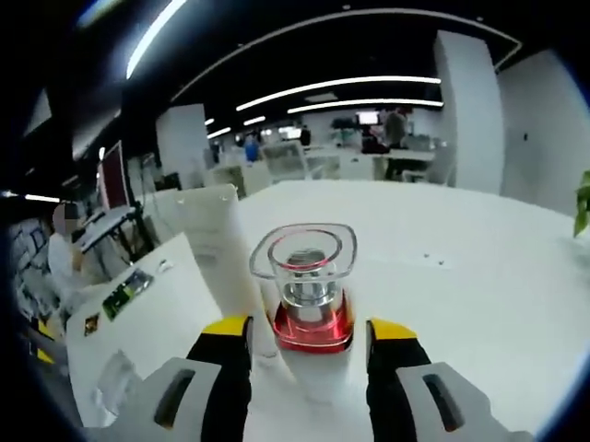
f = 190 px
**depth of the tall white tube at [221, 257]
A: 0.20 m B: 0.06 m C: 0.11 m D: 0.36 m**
C

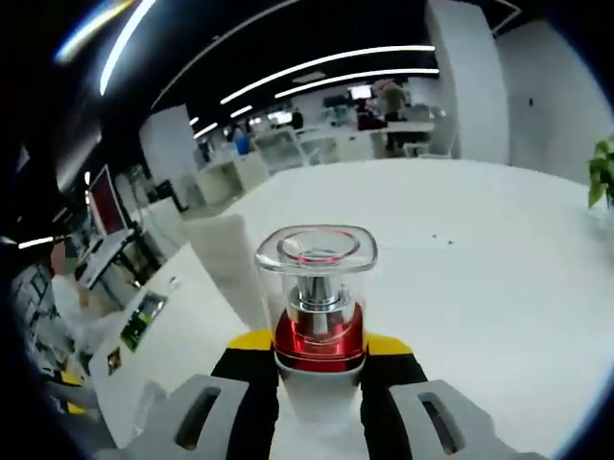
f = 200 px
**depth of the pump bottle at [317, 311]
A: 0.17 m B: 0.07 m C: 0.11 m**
B

